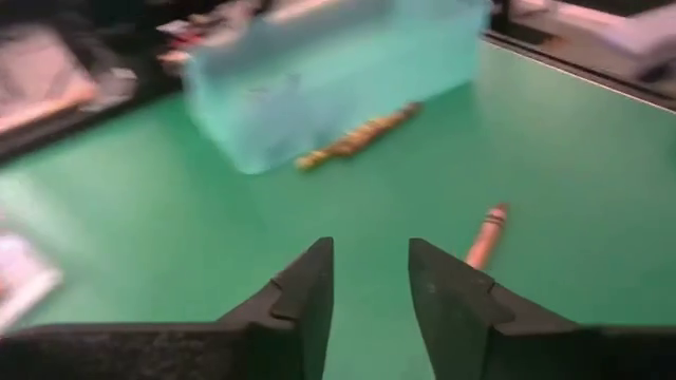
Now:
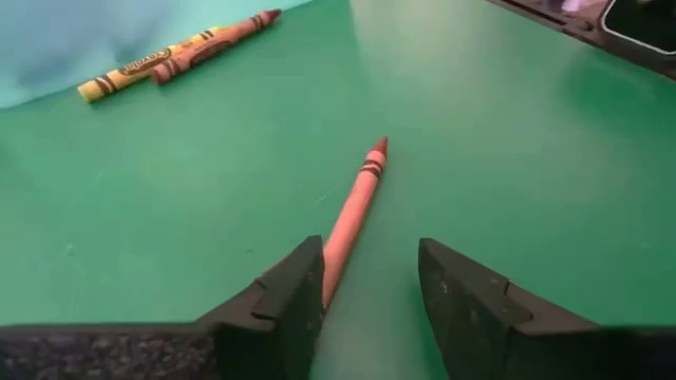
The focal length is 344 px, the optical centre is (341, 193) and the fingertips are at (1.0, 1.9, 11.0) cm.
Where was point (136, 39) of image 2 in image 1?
[327, 126]
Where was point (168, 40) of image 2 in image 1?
[346, 127]
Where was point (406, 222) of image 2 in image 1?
[520, 264]
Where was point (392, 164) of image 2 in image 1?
[512, 219]
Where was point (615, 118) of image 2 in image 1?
out of view
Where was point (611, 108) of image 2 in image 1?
out of view
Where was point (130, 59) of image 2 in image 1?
[322, 140]
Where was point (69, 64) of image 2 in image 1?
[288, 144]
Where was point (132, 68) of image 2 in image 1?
[326, 148]
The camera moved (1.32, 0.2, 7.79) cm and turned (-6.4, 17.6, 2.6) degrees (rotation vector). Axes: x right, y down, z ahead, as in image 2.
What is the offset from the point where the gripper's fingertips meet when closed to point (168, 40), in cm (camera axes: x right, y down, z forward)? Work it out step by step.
In image 1: (346, 127)
Lens distortion: small
Corrected for the turn = (346, 127) rotated by (6.4, -17.6, -2.6) degrees = (232, 84)
Disparity in x = 232 − 168 = 64 px
Pixels from centre = 232 − 341 = -109 px
Depth = (focal length × move right − pixels from centre × move ahead) ÷ disparity = (344 × 1.32 − (-109) × 7.79) ÷ 64 = (454.08 − (-849.11)) ÷ 64 = 1303.19 ÷ 64 = 20.4 cm
Right of the camera = (x − centre x) × depth ÷ focal length = (168 − 341) × 20.4 ÷ 344 = -10.3 cm
Down from the camera = (y − centre y) × depth ÷ focal length = (40 − 193) × 20.4 ÷ 344 = -9.1 cm
Offset = (right, down, depth) − fingertips = (-10.3, -9.1, 20.4) − (1.0, 1.9, 11.0) = (-11.3, -11.0, 9.4) cm
Between the fingers? no
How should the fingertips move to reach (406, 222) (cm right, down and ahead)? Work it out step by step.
In image 1: (520, 264)
Lens distortion: small
Corrected for the turn = (520, 264) rotated by (6.4, -17.6, -2.6) degrees = (401, 214)
Disparity in y = 214 − 222 = -8 px, too small to triangulate
Depth ≈ 12.9 cm
Right of the camera = (x − centre x) × depth ÷ focal length = (406 − 341) × 12.9 ÷ 344 = 2.4 cm
Down from the camera = (y − centre y) × depth ÷ focal length = (222 − 193) × 12.9 ÷ 344 = 1.1 cm
Offset = (right, down, depth) − fingertips = (2.4, 1.1, 12.9) − (1.0, 1.9, 11.0) = (1.4, -0.8, 1.9) cm
Between the fingers? no
